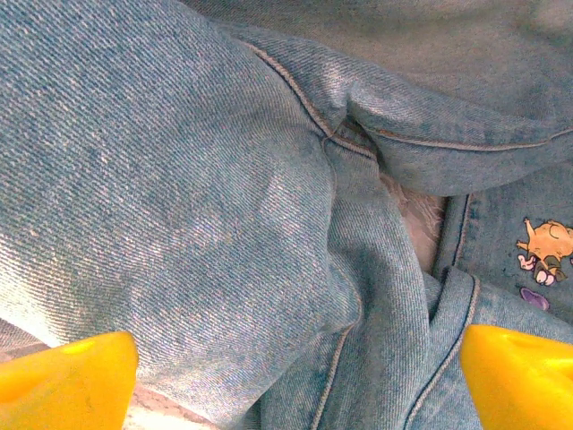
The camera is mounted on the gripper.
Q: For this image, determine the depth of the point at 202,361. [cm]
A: Around 12.3 cm.
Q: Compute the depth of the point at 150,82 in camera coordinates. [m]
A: Its depth is about 0.088 m.
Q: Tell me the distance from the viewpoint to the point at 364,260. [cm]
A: Estimated at 14.6 cm.
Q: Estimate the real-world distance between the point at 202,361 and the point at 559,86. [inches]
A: My estimate is 12.5 in.
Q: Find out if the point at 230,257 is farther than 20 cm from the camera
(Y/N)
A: N
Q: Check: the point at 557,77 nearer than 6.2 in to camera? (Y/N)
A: N
